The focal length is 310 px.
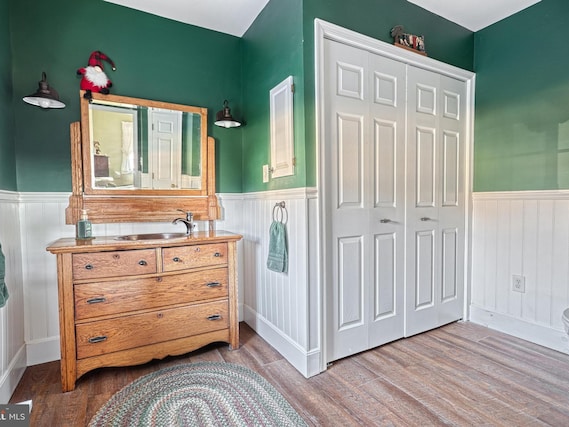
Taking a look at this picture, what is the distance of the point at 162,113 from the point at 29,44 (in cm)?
86

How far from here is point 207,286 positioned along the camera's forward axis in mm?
2069

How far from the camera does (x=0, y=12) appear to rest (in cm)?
174

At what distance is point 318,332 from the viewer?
1.92 metres

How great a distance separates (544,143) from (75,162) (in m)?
3.29

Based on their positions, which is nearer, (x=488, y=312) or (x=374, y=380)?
(x=374, y=380)

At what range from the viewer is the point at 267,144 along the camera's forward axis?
228 centimetres

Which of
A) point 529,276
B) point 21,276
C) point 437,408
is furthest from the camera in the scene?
point 529,276

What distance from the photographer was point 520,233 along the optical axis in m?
2.38

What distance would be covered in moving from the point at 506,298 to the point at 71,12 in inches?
150

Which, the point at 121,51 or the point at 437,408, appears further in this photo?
the point at 121,51

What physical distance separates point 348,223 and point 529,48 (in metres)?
1.93

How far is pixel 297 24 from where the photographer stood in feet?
6.00

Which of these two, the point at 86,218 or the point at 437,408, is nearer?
the point at 437,408

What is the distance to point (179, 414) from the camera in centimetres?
152

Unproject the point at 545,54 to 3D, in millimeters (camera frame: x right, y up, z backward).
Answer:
(1869, 1141, -2224)

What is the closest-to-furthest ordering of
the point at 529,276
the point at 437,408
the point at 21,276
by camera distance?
the point at 437,408, the point at 21,276, the point at 529,276

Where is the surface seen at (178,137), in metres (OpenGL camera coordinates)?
(-0.83, 0.59, -2.38)

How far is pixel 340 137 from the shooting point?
1971 mm

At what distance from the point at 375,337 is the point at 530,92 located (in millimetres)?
2142

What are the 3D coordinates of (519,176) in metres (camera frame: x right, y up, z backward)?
(1.80, 0.28, -2.37)

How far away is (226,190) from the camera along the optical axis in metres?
2.63

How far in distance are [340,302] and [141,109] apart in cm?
197
